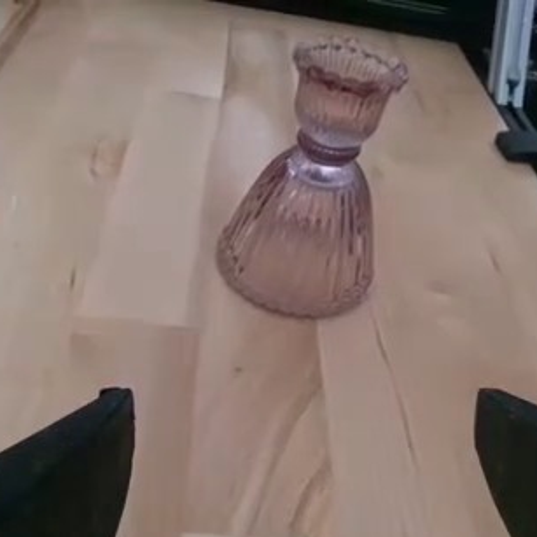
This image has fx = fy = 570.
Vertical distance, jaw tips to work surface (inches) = 2.9
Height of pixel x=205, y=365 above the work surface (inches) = 0.0
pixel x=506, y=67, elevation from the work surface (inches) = 0.7
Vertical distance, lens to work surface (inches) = 6.5
